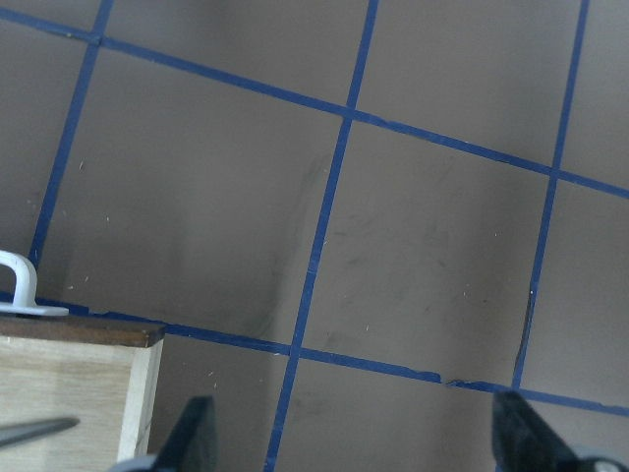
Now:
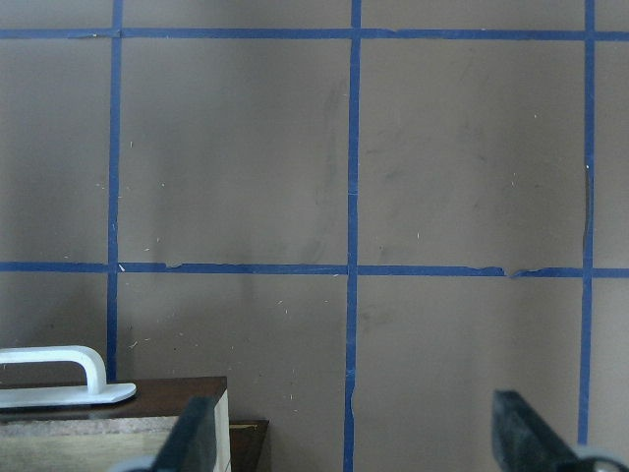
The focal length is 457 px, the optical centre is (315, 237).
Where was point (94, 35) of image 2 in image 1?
[69, 35]
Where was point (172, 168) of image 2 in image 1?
[122, 203]
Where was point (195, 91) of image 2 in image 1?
[168, 127]
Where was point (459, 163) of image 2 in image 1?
[420, 264]
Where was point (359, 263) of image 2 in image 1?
[303, 345]
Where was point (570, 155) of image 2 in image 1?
[519, 278]
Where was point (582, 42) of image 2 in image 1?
[547, 177]
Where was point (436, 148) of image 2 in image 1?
[402, 245]
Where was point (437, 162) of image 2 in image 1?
[400, 258]
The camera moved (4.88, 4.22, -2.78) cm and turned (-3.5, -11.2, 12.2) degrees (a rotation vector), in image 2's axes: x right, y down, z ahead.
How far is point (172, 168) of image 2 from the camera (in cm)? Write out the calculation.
Match in image 1: (122, 203)
Lens distortion: small
Without the rotation = (122, 203) rotated by (3.5, 11.2, -12.2) degrees = (214, 208)
Parallax in x = 214 - 172 = 42 px
Pixels from centre = 214 - 315 = -101 px
Depth = (focal length * move right - pixels from centre * move ahead) / parallax = (457 * 4.88 - (-101) * (-2.78)) / 42 = (2230.16 - 280.78) / 42 = 1949.38 / 42 = 46.4 cm
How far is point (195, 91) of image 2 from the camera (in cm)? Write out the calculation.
Match in image 1: (168, 127)
Lens distortion: small
Without the rotation = (168, 127) rotated by (3.5, 11.2, -12.2) degrees = (238, 126)
Parallax in x = 238 - 195 = 43 px
Pixels from centre = 238 - 315 = -77 px
Depth = (focal length * move right - pixels from centre * move ahead) / parallax = (457 * 4.88 - (-77) * (-2.78)) / 43 = (2230.16 - 214.06) / 43 = 2016.1 / 43 = 46.9 cm
